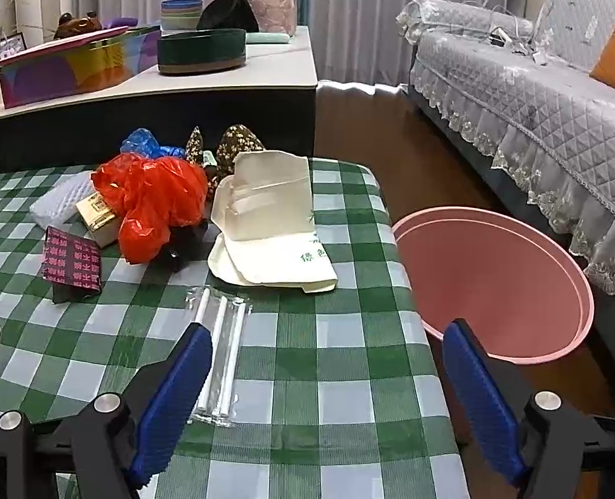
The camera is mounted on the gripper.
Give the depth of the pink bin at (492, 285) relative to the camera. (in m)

around 0.475 m

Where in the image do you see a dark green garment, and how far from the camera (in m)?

I'd need a view that shows the dark green garment, and this one doesn't.

